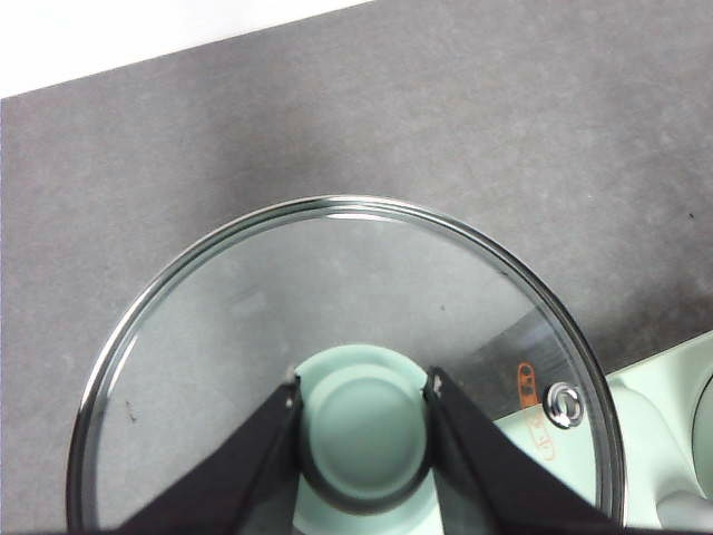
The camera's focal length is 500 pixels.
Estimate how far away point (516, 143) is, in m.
0.430
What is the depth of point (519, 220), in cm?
40.6
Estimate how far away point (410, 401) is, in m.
0.107
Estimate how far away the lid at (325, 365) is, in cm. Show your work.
True size ≈ 14.9 cm
Opposite edges: (94, 369), (594, 361)
Size in the image = √((594 - 94)² + (369 - 361)²) = 500 px
Distance from the camera = focal length × true size / size in the image = 500 × 14.9 / 500 = 14.9 cm
